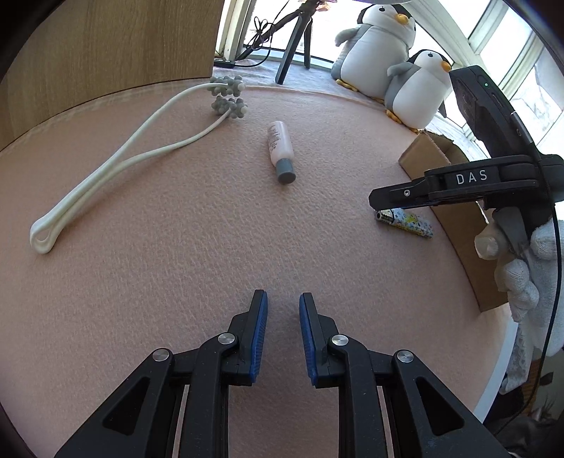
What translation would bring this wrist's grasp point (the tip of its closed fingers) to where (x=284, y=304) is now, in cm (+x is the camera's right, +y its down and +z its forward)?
(0.1, 0.5, 0.0)

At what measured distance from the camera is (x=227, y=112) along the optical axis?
192mm

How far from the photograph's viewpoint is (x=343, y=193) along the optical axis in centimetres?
19.6

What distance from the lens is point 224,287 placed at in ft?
0.410

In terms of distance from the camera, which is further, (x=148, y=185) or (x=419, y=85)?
(x=419, y=85)

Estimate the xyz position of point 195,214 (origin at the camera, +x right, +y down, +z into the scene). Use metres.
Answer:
(-0.061, -0.018, 0.142)

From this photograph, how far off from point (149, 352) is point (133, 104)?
0.911 ft

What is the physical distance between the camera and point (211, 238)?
0.451 ft

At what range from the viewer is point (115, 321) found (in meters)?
0.093

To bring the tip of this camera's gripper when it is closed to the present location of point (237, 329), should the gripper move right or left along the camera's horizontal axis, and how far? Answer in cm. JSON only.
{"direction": "left", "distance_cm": 2.0}

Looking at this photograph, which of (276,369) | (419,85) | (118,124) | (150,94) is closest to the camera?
(276,369)

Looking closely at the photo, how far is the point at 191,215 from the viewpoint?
0.141m

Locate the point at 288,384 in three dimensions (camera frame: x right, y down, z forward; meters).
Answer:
(0.003, 0.085, 0.107)

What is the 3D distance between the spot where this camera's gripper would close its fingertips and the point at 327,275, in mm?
38

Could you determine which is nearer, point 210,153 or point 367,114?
point 210,153

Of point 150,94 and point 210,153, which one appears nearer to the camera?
point 210,153

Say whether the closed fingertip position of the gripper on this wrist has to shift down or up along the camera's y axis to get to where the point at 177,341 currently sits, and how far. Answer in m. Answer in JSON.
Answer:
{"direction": "down", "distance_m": 0.022}

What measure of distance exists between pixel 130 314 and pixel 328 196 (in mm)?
178

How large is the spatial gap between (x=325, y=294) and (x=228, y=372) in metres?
0.091

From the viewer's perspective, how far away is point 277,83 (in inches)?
11.54

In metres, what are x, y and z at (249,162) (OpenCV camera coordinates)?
(-0.029, -0.068, 0.180)

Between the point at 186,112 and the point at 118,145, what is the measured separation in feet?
0.278

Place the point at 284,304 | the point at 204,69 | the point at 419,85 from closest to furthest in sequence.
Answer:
the point at 284,304, the point at 204,69, the point at 419,85

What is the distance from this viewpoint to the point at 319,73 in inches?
15.76

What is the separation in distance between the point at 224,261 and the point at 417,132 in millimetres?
514

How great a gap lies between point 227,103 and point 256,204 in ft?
0.411

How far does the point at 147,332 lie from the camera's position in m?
0.098
